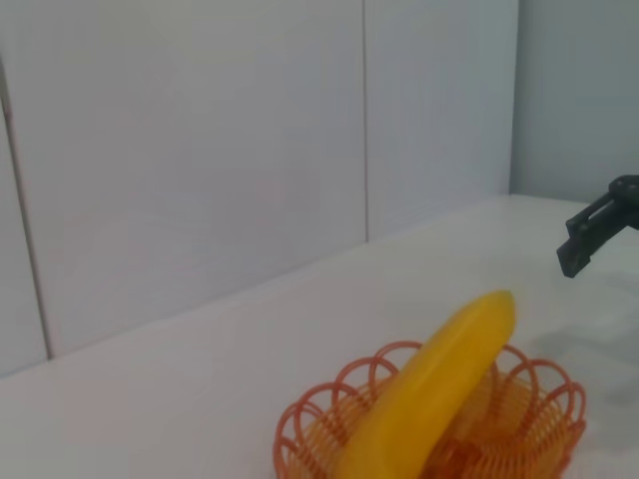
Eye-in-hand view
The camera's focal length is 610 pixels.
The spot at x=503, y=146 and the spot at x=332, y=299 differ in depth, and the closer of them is the spot at x=332, y=299.
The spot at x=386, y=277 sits 24.1 in from the camera.
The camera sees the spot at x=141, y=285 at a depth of 19.9 in.
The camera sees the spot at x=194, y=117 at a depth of 19.9 in.
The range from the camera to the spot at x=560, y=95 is 34.1 in.
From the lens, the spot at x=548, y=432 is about 12.6 in away.
